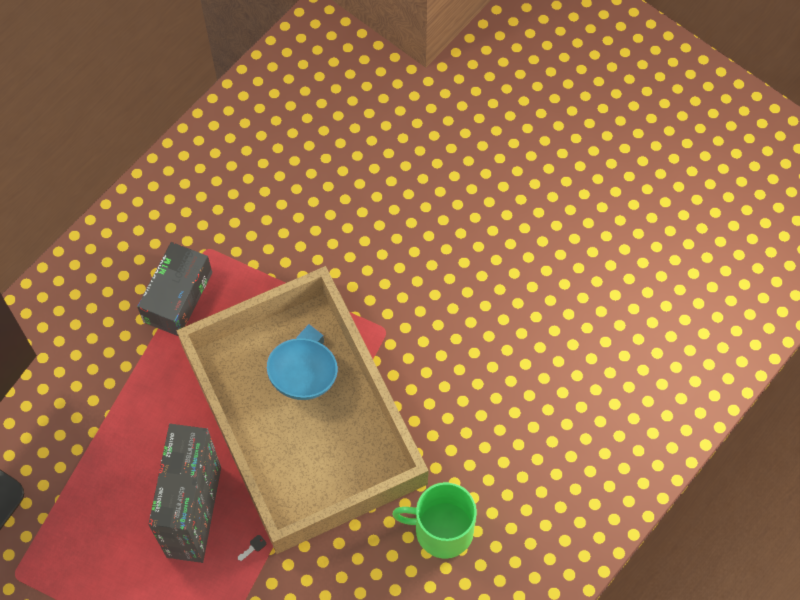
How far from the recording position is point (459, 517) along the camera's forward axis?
2590 mm

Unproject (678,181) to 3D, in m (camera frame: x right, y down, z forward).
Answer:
(0.473, -0.201, 2.819)

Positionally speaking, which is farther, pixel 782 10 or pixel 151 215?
pixel 782 10

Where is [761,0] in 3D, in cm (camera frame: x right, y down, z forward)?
(82.6, -68.4, 379.5)

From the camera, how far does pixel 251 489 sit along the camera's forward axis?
253.4cm

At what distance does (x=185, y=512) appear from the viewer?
2395 millimetres

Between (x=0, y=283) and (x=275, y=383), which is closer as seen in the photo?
(x=275, y=383)

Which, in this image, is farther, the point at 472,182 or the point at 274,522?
the point at 472,182

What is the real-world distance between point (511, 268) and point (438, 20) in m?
0.441

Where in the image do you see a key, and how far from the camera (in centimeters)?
[254, 546], 257.3 centimeters

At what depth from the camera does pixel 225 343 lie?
8.870 ft

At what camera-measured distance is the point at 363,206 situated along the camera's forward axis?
9.198 ft

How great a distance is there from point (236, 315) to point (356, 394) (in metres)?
0.230

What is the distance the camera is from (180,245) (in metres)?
2.700

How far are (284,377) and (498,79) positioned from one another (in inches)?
26.37

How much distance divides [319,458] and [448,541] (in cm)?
27.5

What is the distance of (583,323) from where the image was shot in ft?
8.922

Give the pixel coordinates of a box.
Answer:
(175,288)

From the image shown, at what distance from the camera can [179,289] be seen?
105.10 inches
